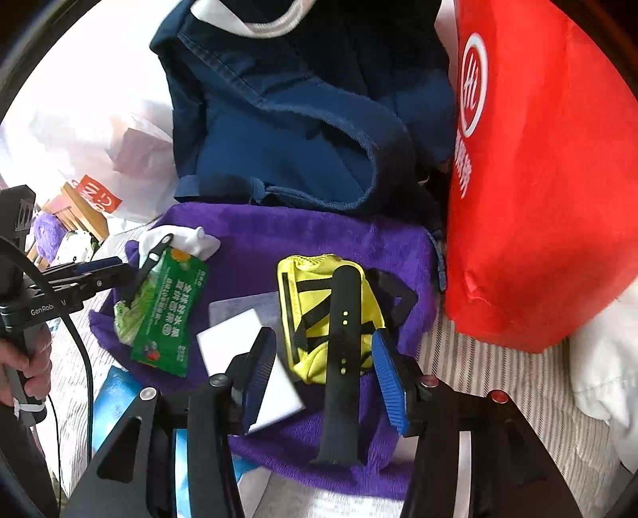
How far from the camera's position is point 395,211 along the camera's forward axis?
0.668ft

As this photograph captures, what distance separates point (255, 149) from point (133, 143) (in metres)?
0.21

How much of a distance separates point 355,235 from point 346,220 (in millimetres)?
16

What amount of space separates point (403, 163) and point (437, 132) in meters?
0.07

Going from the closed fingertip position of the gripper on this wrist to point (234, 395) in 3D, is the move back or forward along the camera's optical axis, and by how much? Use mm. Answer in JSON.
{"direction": "back", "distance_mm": 60}

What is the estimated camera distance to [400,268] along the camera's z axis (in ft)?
0.63

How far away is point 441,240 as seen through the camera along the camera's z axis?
7.88 inches

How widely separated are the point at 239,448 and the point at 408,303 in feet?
0.50

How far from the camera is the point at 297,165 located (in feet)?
0.84

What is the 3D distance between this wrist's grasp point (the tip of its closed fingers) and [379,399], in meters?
0.07

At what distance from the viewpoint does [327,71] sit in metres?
0.17

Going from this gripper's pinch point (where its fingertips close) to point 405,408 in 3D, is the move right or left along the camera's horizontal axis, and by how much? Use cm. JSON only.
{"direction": "right", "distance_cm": 2.5}

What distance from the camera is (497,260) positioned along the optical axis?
107 mm

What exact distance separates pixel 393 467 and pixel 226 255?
10.05 inches

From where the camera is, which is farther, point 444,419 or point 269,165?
point 269,165

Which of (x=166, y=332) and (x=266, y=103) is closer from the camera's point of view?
(x=266, y=103)

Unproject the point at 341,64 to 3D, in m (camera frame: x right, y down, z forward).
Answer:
(0.016, -0.189, 0.165)

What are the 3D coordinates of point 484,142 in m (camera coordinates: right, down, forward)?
(0.091, -0.073, 0.103)

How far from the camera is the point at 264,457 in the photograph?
0.376 ft

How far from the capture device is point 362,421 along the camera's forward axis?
0.14 meters

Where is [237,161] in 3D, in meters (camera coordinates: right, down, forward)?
(-0.109, -0.137, 0.270)

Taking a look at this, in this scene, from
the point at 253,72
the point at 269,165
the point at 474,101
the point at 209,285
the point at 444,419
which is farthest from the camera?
the point at 269,165

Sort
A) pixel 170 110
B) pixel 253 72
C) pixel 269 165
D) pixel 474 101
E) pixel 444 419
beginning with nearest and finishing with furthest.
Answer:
pixel 444 419, pixel 474 101, pixel 253 72, pixel 269 165, pixel 170 110

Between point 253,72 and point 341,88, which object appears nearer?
point 253,72

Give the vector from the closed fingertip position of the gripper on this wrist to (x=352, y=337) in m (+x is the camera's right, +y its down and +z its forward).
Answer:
(0.017, 0.005, 0.021)

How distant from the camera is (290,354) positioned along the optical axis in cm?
16.5

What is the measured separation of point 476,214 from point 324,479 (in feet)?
0.58
